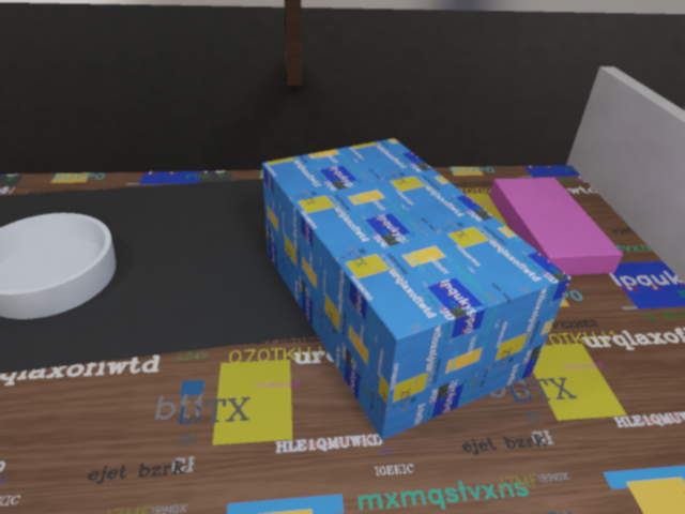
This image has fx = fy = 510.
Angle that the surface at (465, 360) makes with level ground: 90 degrees
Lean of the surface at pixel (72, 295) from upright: 5 degrees
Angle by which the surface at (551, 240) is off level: 0 degrees
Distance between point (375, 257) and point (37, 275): 13.6 in
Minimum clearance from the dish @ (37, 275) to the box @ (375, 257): 6.0 in
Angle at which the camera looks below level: 38 degrees
